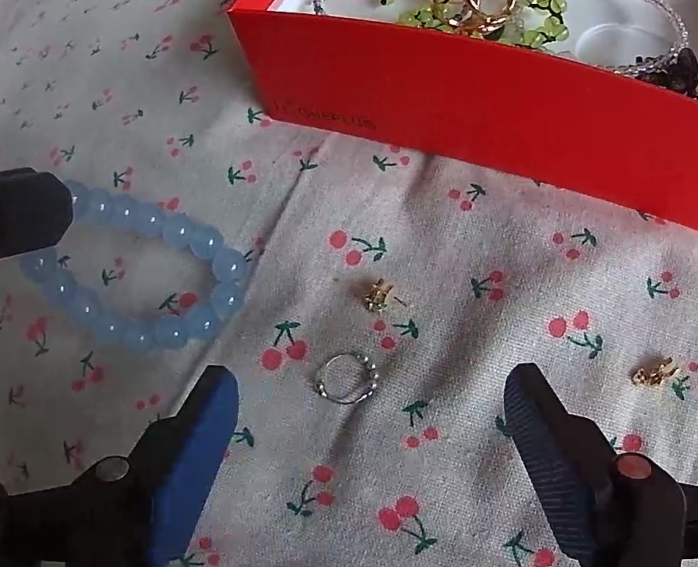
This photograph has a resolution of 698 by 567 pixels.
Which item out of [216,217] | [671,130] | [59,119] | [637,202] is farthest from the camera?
[59,119]

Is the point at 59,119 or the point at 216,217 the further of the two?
the point at 59,119

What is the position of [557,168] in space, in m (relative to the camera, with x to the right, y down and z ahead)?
(0.068, -0.037, 0.144)

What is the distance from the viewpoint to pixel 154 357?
15.4 cm

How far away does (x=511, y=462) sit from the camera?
124 mm

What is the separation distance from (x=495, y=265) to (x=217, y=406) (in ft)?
0.31

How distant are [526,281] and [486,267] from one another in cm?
1.4

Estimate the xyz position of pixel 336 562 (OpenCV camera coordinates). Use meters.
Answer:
(-0.004, 0.078, 0.119)

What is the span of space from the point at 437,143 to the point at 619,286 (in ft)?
0.26

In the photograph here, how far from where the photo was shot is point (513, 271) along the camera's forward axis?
5.70 inches

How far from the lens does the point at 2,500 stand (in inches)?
2.53

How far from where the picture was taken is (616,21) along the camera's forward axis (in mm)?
136

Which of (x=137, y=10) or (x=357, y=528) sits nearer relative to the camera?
(x=357, y=528)

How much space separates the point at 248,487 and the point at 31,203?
0.10 metres

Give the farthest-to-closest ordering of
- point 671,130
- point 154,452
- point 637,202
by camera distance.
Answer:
point 637,202
point 671,130
point 154,452

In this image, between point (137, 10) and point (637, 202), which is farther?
point (137, 10)

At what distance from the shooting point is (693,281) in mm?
128

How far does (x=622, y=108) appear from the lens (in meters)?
0.11

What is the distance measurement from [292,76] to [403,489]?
5.39 inches

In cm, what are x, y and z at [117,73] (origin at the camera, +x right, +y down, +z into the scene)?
(-12.3, -10.7, 21.3)

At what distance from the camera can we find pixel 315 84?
154mm

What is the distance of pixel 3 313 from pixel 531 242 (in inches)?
8.53

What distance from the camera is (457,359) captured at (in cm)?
14.0
